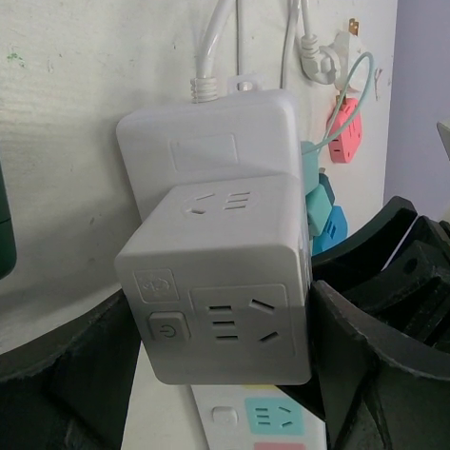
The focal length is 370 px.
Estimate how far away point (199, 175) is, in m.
0.155
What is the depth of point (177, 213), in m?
0.130
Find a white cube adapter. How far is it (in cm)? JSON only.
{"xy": [212, 271], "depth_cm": 10.8}
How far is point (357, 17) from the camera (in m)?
0.423
